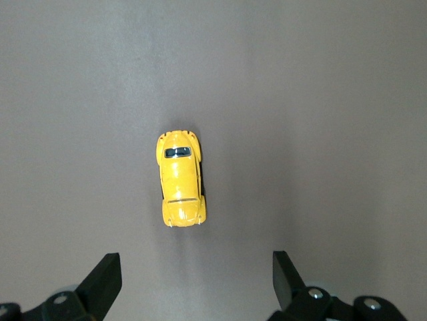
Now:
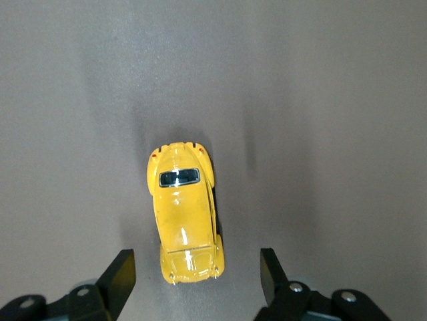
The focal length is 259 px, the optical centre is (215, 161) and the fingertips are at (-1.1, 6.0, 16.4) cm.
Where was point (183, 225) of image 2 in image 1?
[179, 183]
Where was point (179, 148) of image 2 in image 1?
[178, 133]
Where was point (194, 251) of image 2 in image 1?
[185, 202]
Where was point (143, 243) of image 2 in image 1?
[150, 197]
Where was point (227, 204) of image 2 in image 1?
[209, 174]
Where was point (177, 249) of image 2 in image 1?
[174, 199]
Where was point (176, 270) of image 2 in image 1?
[173, 216]
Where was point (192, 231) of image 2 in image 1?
[184, 188]
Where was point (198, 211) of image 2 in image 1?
[188, 174]
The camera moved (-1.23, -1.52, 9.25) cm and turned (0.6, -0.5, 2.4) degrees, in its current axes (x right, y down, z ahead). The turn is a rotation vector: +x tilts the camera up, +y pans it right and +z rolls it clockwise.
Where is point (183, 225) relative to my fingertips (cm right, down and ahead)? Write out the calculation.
Match in image 1: (179, 183)
Lens distortion: small
Without the rotation = (179, 183) rotated by (-0.6, 0.5, -2.4) degrees = (182, 187)
Parallax in y = 187 - 225 = -38 px
Pixels from centre = 187 - 161 = 26 px
Depth = (focal length * move down - pixels from centre * move ahead) / parallax = (259 * (-1.52) - 26 * 9.25) / (-38) = (-393.68 - 240.5) / (-38) = -634.18 / (-38) = 16.7 cm
Right of the camera = (x - centre x) * depth / focal length = (183 - 215) * 16.7 / 259 = -2.1 cm
Down from the camera = (y - centre y) * depth / focal length = (225 - 161) * 16.7 / 259 = 4.1 cm
From the fingertips = (right, down, depth) - fingertips = (-2.1, 4.1, 16.7) - (-1.1, 6.0, 16.4) = (-1.0, -1.9, 0.3) cm
Between the fingers? no
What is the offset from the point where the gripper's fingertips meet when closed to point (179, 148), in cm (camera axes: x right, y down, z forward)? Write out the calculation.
Match in image 1: (178, 133)
Lens distortion: small, but the point shifts too little to triangulate reliably
Depth ~ 18.3 cm
Right of the camera = (x - centre x) * depth / focal length = (179 - 215) * 18.3 / 259 = -2.5 cm
Down from the camera = (y - centre y) * depth / focal length = (148 - 161) * 18.3 / 259 = -0.9 cm
From the fingertips = (right, down, depth) - fingertips = (-2.5, -0.9, 18.3) - (-1.1, 6.0, 16.4) = (-1.4, -6.9, 1.9) cm
Between the fingers? no
